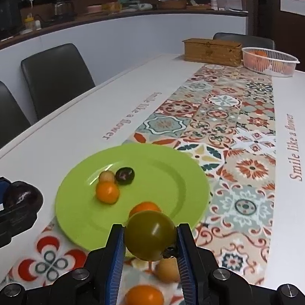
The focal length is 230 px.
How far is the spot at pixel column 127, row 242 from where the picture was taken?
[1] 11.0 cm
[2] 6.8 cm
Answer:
[1] 11.0 cm
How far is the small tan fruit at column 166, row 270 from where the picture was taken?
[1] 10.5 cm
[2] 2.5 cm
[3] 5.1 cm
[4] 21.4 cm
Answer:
[4] 21.4 cm
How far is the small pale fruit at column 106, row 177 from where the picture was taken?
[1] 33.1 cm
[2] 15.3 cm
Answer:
[1] 33.1 cm
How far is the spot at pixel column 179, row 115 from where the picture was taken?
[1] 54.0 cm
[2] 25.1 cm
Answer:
[1] 54.0 cm
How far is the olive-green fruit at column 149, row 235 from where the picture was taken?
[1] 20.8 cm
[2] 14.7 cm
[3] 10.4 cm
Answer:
[3] 10.4 cm
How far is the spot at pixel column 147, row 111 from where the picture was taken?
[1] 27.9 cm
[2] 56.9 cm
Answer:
[2] 56.9 cm
